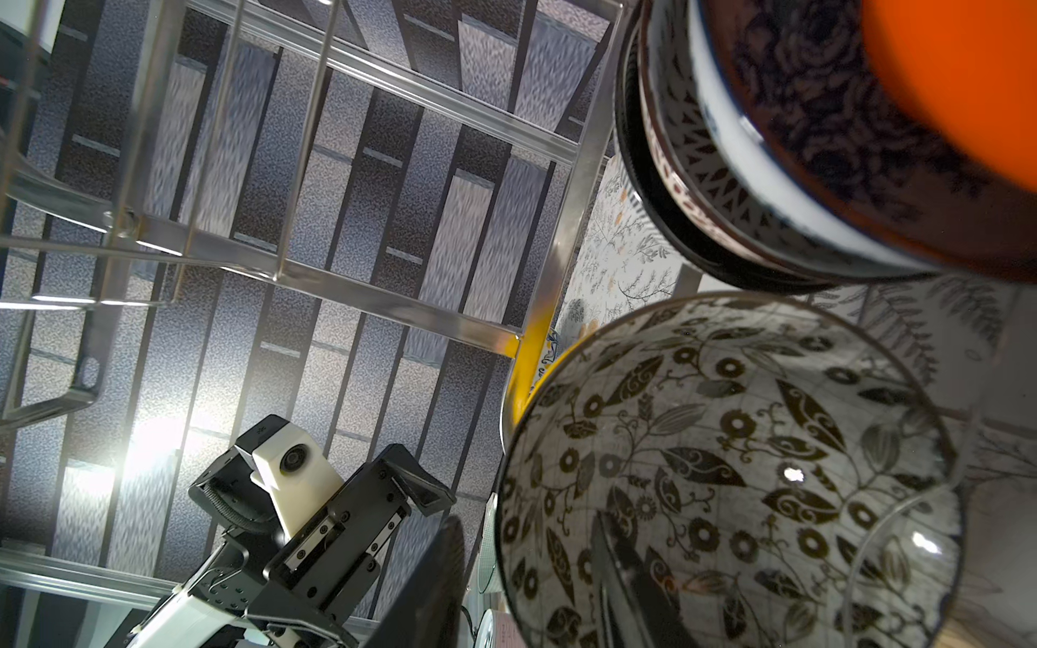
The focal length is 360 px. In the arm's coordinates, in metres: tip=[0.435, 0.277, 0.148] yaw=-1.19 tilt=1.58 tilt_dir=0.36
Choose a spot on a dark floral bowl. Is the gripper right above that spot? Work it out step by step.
Dark floral bowl: at (729, 422)
Spot straight below the gripper: (812, 616)
Offset right in the picture ≈ 0.028 m, ignoring height (the point only appears left of the landing spot because of the viewpoint)
Offset up in the picture ≈ 0.041 m
Picture right, in the arm's axes = (cos(yaw), sin(yaw)) = (cos(-1.19), sin(-1.19)) = (0.372, -0.928)
Picture up, in the arm's axes = (-sin(yaw), cos(yaw)) = (0.928, 0.372)
Move = offset right × picture right + offset up × picture up = 0.028 × (0.372, -0.928) + 0.041 × (0.928, 0.372) = (0.048, -0.011) m
Target = tip + move = (0.435, 0.277) + (0.048, -0.011) = (0.483, 0.266) m
Distance to move = √(0.048² + (-0.011)²) = 0.049 m
Lined up (within 0.02 m)? 0.049 ≥ 0.02, so no
